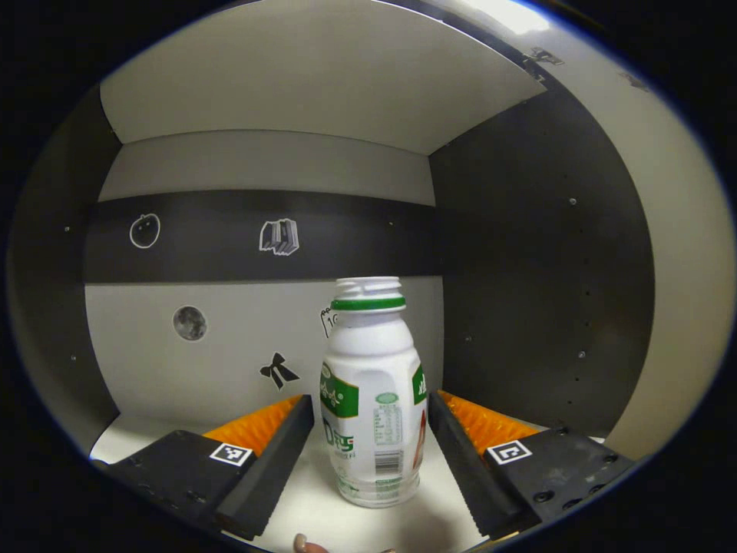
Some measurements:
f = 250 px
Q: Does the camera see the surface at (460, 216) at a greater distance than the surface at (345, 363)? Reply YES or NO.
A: YES
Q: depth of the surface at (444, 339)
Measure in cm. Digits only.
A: 35.3
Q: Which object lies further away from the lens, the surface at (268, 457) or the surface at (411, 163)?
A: surface at (411, 163)
